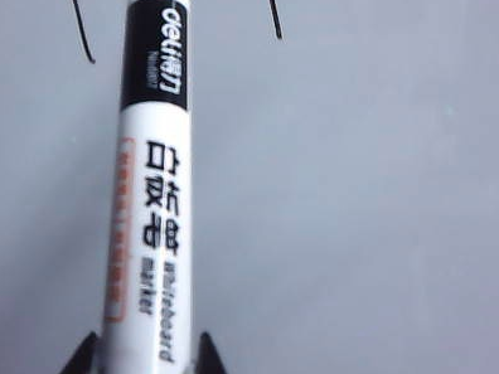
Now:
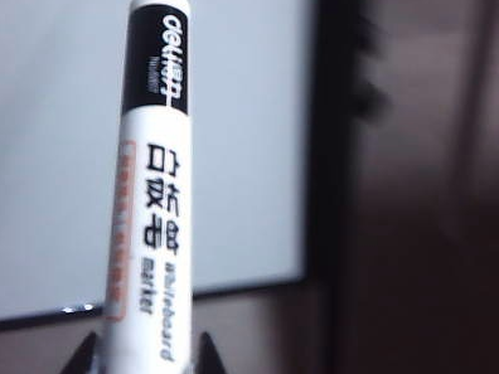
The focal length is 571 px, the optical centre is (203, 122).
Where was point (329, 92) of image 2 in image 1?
out of view
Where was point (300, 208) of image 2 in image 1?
out of view
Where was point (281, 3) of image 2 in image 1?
out of view
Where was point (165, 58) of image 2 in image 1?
moved
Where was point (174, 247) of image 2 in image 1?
on the gripper
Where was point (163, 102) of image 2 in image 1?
moved
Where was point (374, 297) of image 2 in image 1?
out of view
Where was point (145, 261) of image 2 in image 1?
moved
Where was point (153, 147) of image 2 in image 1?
moved
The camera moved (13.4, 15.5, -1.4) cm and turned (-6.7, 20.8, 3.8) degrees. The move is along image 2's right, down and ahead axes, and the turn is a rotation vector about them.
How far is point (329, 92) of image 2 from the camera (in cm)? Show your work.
Same point in image 1: out of view, so can't triangulate
Depth: about 39.4 cm
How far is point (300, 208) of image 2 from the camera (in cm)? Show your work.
Same point in image 1: out of view, so can't triangulate
Depth: about 45.3 cm
